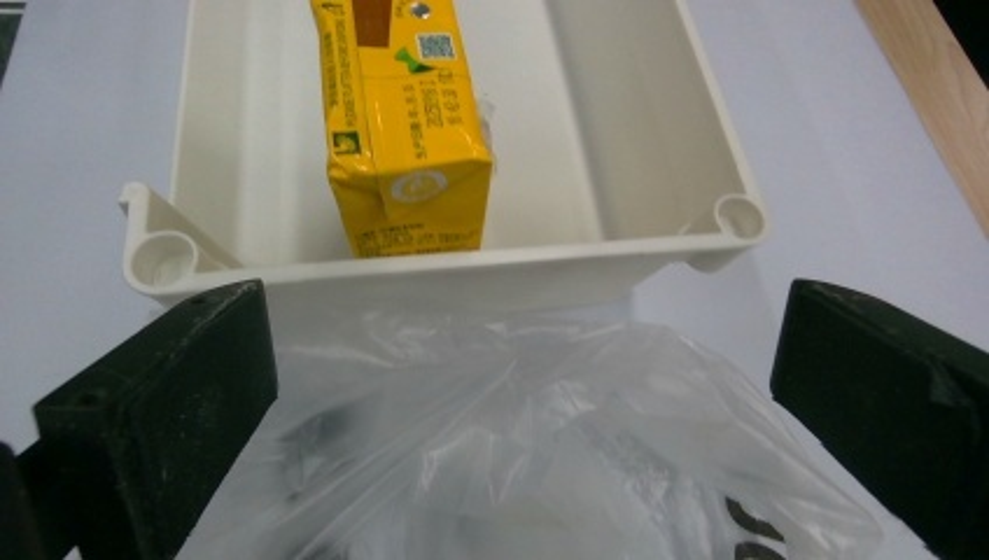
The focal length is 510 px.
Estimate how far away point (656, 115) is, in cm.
21.0
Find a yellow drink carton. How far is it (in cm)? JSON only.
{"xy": [409, 157], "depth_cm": 12.4}
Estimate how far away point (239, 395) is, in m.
0.078
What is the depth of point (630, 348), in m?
0.163
